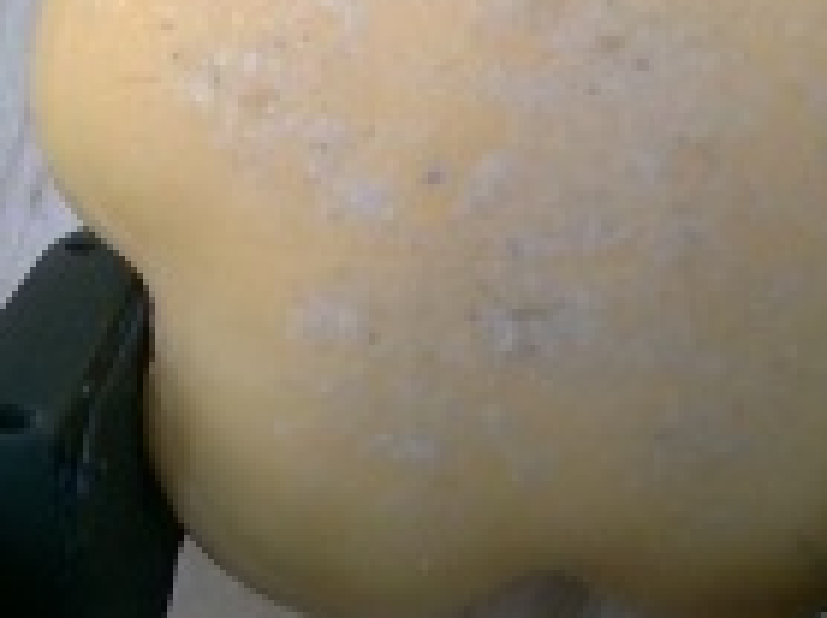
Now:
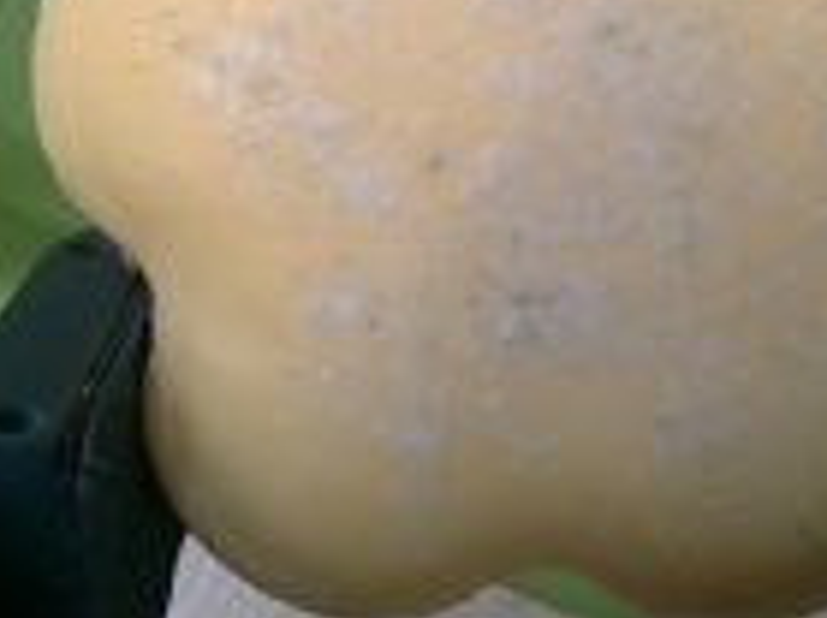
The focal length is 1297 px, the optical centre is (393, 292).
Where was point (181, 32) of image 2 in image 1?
moved
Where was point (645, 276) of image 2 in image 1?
moved
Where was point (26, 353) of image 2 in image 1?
on the gripper
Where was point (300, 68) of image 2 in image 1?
moved
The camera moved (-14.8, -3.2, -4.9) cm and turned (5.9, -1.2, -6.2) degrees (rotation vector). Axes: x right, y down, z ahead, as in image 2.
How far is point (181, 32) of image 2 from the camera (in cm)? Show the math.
In image 1: it moved, so can't triangulate
Estimated depth: about 6.5 cm
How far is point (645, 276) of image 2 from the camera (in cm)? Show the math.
In image 1: it moved, so can't triangulate
Estimated depth: about 6.6 cm
